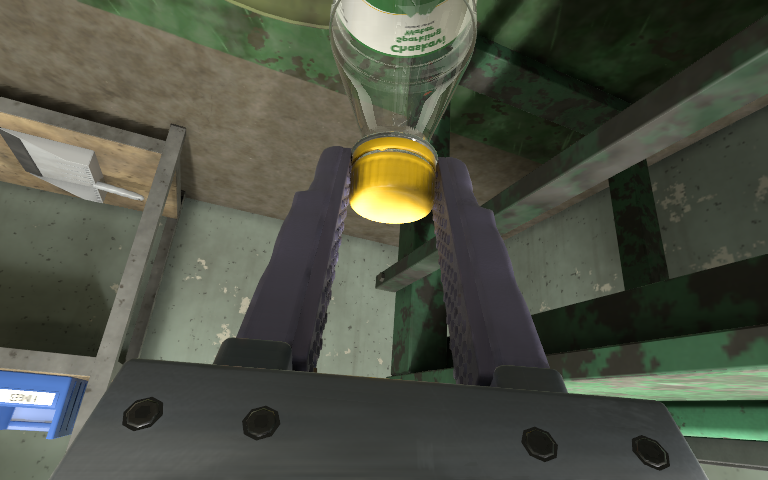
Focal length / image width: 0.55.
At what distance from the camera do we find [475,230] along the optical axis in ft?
0.391

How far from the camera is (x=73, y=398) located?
0.989 metres

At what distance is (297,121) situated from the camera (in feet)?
3.702

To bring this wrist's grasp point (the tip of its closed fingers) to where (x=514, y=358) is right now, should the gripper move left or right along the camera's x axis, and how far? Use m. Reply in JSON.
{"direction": "right", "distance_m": 0.022}

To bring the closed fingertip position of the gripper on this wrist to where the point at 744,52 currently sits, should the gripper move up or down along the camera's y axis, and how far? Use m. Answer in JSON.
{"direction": "up", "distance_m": 0.072}

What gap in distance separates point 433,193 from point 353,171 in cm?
2.9

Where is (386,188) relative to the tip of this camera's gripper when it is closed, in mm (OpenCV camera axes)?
(-3, 9, -24)

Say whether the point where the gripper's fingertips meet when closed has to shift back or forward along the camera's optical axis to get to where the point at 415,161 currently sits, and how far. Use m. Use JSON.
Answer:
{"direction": "back", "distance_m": 0.020}

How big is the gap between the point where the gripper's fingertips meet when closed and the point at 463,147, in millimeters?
1062

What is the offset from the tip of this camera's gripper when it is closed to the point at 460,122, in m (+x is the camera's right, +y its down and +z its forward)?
(0.190, -0.270, 0.919)

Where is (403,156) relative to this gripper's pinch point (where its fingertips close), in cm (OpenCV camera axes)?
(0.3, -0.2, -2.2)

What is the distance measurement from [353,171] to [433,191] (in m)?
0.029

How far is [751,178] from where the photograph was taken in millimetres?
953

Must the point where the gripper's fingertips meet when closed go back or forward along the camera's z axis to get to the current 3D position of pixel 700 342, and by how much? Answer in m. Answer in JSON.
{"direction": "forward", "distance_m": 0.077}

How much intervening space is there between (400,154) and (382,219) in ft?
0.097

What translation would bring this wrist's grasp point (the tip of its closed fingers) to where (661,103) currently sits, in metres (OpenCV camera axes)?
(0.167, -0.057, 0.097)

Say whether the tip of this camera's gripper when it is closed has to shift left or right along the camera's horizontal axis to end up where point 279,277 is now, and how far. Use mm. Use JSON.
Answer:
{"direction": "left", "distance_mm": 26}

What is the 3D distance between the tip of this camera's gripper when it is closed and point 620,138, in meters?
0.200

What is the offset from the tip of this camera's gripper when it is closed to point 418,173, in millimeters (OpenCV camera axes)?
(8, 4, -21)

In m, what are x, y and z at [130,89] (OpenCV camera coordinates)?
(-0.624, -0.371, 1.060)
